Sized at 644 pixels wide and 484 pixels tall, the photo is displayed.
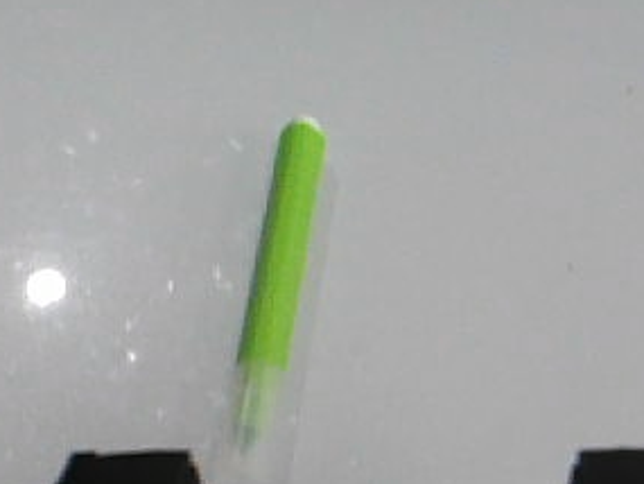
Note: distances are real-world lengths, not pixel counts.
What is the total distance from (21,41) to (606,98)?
21.9 centimetres

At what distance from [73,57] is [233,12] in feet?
0.206

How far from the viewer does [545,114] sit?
1.323ft

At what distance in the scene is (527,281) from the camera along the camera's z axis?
0.365 m

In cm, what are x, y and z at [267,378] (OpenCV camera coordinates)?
(-1.7, 4.2, 34.4)

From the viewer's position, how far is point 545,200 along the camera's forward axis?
0.383 meters

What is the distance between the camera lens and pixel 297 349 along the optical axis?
0.351m

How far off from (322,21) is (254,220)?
3.73 inches

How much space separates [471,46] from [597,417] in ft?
0.507

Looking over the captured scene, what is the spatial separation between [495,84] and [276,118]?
0.271 ft

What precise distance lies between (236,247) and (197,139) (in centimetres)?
4.8

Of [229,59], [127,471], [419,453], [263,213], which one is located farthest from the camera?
[229,59]

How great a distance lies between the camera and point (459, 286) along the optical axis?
364 mm

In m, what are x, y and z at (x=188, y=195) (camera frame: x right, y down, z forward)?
(-0.046, -0.016, 0.383)

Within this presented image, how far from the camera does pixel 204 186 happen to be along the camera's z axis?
386mm

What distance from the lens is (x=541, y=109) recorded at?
40.4 cm

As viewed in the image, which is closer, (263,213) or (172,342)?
(172,342)

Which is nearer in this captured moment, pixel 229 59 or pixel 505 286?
pixel 505 286

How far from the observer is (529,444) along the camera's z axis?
0.334 m

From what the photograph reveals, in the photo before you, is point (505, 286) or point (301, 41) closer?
point (505, 286)

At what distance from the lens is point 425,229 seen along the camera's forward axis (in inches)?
14.80

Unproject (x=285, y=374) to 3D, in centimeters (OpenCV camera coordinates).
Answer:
(-1.1, 4.1, 34.7)

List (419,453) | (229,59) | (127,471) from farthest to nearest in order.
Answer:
(229,59)
(419,453)
(127,471)
